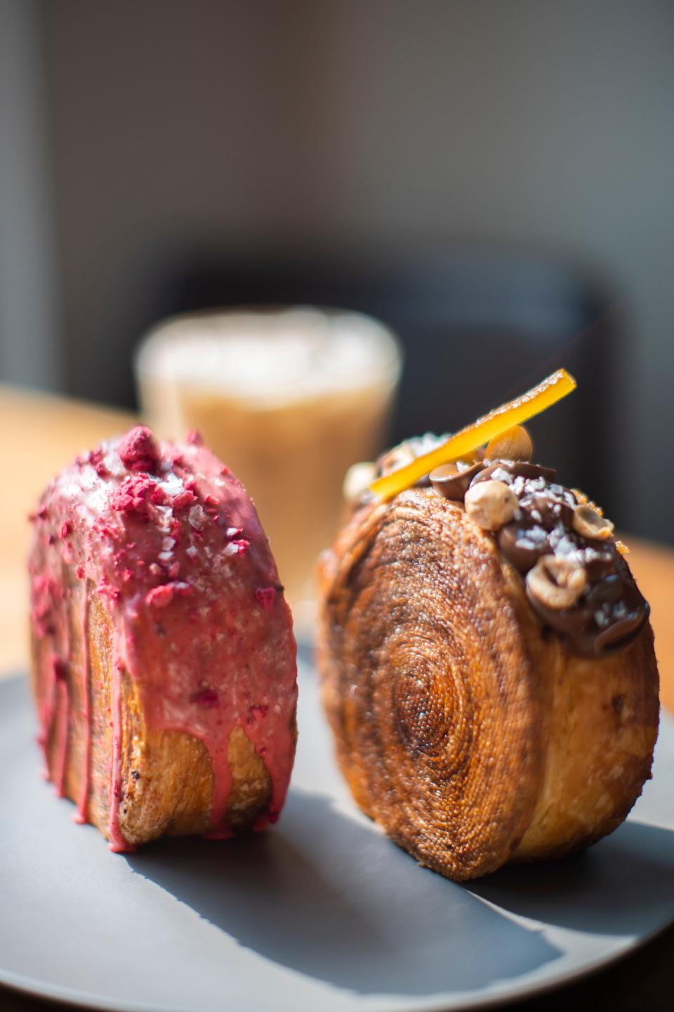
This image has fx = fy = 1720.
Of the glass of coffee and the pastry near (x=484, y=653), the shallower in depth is the pastry.
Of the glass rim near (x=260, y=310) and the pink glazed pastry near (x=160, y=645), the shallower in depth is the pink glazed pastry.
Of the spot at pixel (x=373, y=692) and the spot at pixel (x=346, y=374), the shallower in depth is the spot at pixel (x=373, y=692).
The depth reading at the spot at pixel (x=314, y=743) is four hundred thirty-two millimetres.
